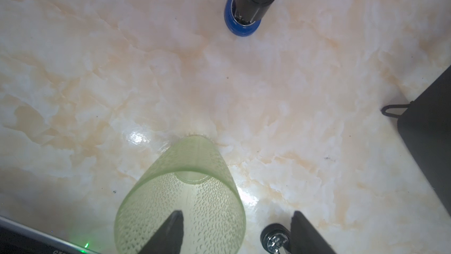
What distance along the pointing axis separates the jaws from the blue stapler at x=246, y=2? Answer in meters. I'd say 0.089 meters.
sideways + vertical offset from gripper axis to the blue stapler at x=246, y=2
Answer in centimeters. Shift 1.0 centimeters right and 10.1 centimeters up.
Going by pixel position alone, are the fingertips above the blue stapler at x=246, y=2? No.
